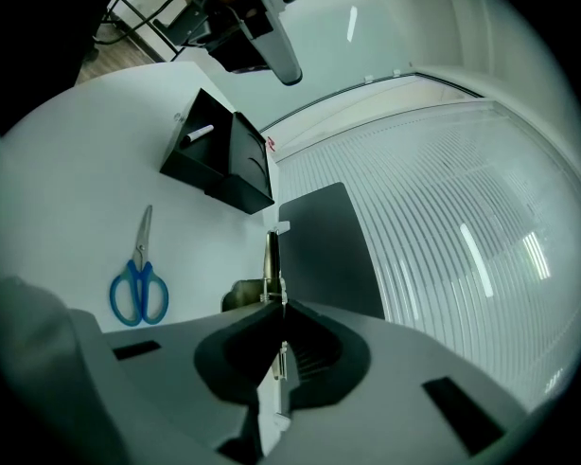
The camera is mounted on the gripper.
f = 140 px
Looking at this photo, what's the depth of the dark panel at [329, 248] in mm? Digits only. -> 350
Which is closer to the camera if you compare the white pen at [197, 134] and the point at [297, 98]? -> white pen at [197, 134]
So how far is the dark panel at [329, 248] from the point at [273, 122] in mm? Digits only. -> 1573
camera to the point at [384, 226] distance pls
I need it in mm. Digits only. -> 339
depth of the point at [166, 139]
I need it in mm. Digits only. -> 179
